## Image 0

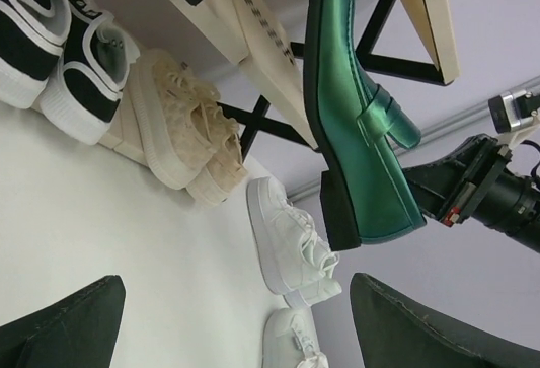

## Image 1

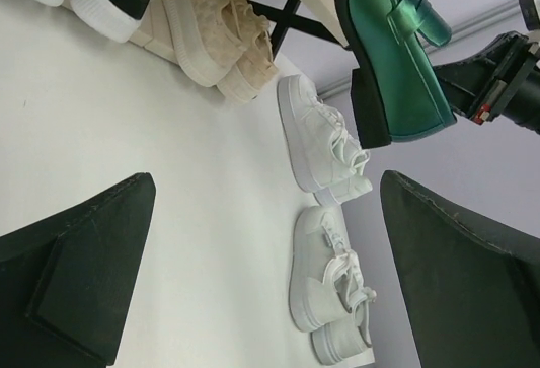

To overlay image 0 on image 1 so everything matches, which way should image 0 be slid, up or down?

up

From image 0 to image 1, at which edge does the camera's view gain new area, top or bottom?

bottom

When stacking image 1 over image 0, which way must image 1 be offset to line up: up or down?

down

